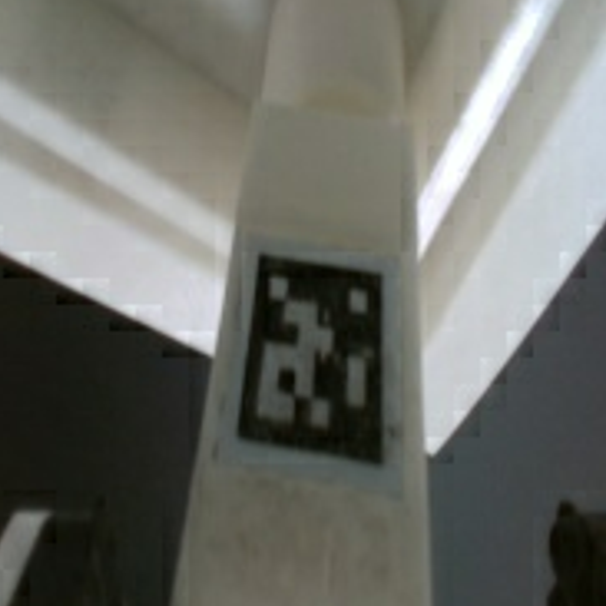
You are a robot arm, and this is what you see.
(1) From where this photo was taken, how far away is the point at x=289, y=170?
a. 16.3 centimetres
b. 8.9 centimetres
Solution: b
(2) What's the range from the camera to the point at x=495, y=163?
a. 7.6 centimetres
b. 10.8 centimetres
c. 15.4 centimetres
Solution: b
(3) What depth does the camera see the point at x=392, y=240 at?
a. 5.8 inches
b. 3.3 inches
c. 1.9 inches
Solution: b
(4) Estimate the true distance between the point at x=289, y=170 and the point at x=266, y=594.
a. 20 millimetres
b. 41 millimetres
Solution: b
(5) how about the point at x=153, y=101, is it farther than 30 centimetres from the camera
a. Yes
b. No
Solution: b
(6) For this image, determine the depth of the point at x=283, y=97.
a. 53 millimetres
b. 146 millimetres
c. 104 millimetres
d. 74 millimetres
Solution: c
